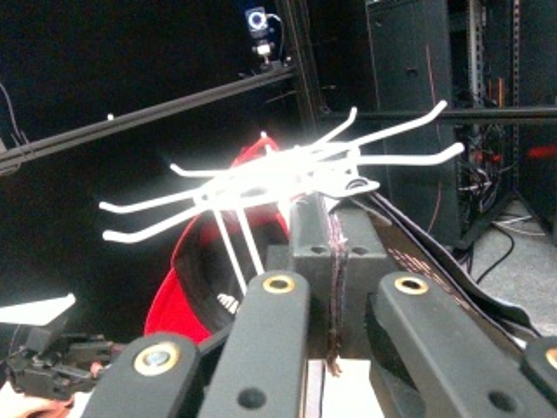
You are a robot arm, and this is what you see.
* **3D distance between point column 423, row 33 and point column 89, row 208 (m):** 1.27
* **estimated depth of point column 49, row 208 (m):** 1.12
* **point column 420, row 72 depth (m):** 1.39
* **3D dist point column 355, row 93 to point column 49, row 208 (m):** 1.20
* **point column 420, row 72 distance from point column 545, row 310 (m):** 0.98
